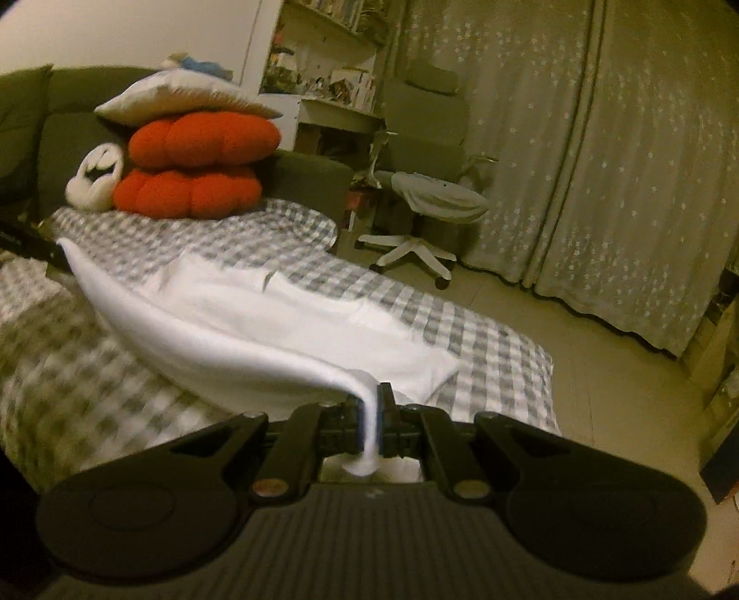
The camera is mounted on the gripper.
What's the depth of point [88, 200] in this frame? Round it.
54 centimetres
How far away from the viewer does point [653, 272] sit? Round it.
138 centimetres
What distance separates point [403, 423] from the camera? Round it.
10 centimetres
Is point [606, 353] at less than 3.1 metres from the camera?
yes
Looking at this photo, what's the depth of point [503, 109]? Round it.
152 centimetres
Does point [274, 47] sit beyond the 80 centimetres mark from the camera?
yes
